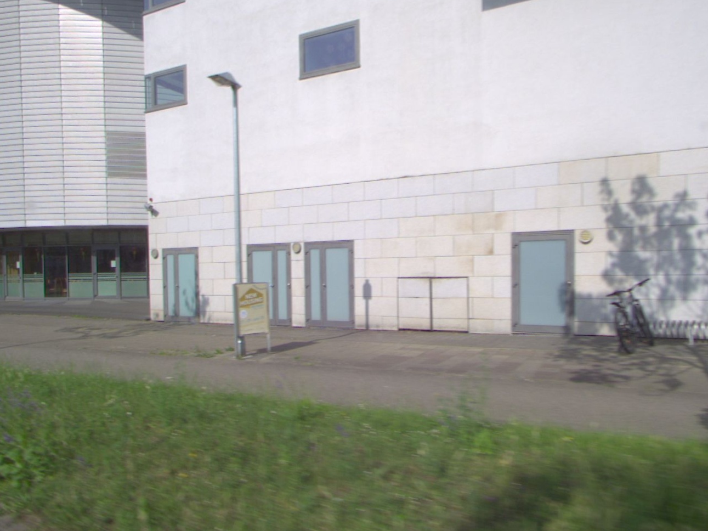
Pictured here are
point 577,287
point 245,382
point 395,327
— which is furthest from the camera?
point 395,327

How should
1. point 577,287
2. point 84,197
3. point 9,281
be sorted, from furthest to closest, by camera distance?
point 9,281, point 84,197, point 577,287

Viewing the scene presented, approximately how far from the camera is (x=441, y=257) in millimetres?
12494

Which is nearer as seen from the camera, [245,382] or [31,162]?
[245,382]

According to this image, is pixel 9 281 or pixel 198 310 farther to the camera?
pixel 9 281

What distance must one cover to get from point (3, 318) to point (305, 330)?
39.9 ft

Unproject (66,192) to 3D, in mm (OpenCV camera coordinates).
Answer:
(-12966, -3161, 24678)

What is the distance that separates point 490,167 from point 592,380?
6.20 meters

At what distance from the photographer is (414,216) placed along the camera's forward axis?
42.2ft

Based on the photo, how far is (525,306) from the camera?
1162cm

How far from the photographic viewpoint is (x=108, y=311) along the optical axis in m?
19.6

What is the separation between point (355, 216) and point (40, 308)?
1533cm

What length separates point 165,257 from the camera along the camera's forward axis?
16.8 m

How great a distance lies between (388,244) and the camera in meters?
13.2

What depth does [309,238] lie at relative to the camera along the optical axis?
14.3m

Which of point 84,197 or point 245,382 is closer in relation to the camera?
point 245,382

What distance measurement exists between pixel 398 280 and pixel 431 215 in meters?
1.69

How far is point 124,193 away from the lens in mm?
24811

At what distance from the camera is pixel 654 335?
978cm

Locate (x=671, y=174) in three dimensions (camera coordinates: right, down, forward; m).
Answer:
(6.11, -1.67, 10.31)

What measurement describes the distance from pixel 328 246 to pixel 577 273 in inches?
238

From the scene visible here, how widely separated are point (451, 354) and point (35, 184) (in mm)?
22884

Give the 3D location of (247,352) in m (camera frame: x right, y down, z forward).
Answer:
(-1.96, 1.54, 9.89)
